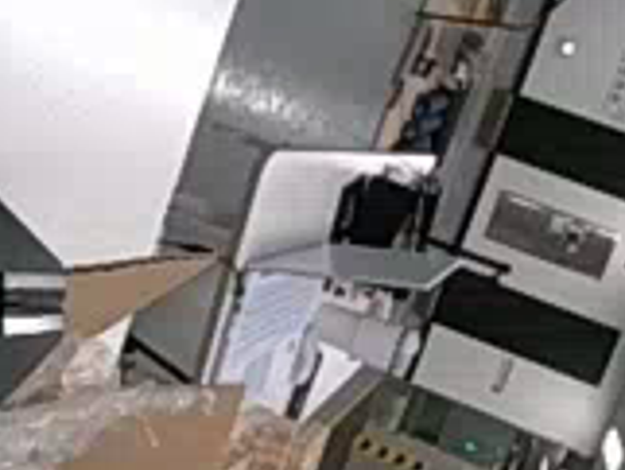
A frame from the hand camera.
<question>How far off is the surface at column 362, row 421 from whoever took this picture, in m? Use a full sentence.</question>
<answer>From the viewpoint of this photo, the surface at column 362, row 421 is 8.957m away.</answer>
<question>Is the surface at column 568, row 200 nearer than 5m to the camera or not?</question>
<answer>No</answer>
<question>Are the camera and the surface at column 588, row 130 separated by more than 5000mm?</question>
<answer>Yes</answer>
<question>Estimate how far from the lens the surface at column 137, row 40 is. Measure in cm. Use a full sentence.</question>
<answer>Seen from the camera, the surface at column 137, row 40 lies at a depth of 47.2cm.</answer>
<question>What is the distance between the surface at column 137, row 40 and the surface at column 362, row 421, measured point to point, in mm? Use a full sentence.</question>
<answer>From the surface at column 137, row 40 to the surface at column 362, row 421 it is 8770mm.</answer>
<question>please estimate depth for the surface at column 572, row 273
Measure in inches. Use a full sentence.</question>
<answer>The surface at column 572, row 273 appears at a camera distance of 412.3in.</answer>
